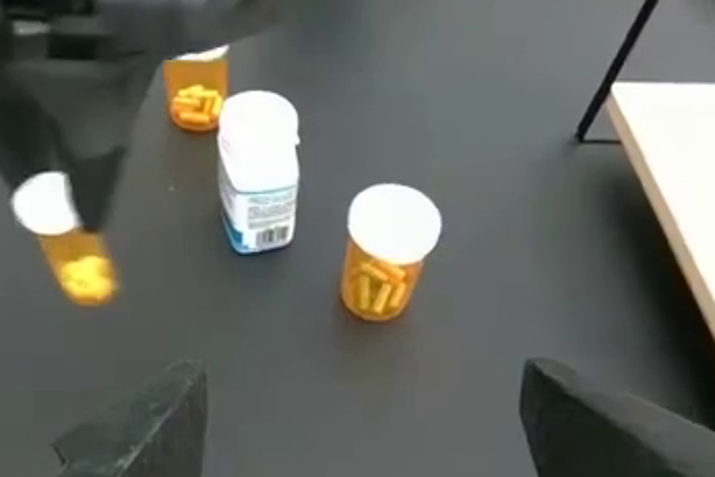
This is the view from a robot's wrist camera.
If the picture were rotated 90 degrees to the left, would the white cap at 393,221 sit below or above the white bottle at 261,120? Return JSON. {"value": "above"}
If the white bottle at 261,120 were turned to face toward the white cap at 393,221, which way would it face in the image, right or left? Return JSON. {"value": "right"}
